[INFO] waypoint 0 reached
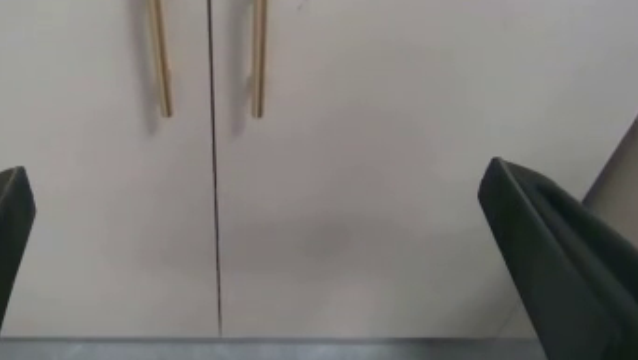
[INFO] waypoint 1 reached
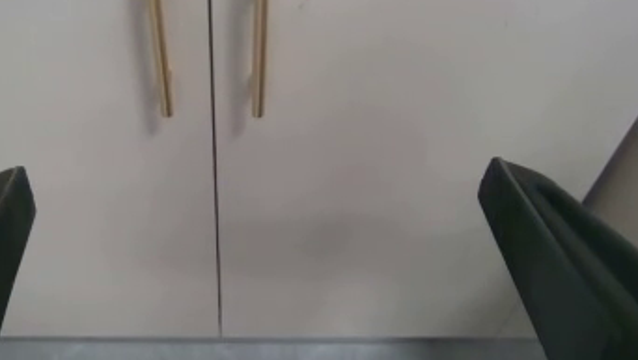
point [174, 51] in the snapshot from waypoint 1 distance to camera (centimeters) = 48.7
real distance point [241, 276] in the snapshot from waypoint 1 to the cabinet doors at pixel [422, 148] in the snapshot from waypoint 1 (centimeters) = 27.8
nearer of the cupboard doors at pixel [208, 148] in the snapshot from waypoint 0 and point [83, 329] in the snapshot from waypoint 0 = cupboard doors at pixel [208, 148] in the snapshot from waypoint 0
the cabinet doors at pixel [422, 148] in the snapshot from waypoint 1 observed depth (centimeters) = 60.5
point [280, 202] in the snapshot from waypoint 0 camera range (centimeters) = 64.1
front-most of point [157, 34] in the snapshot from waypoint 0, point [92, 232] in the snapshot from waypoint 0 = point [157, 34] in the snapshot from waypoint 0
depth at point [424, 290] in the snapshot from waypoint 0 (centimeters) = 79.4
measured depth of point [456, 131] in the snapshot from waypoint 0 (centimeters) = 59.3
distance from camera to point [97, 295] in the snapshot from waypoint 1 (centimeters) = 74.2
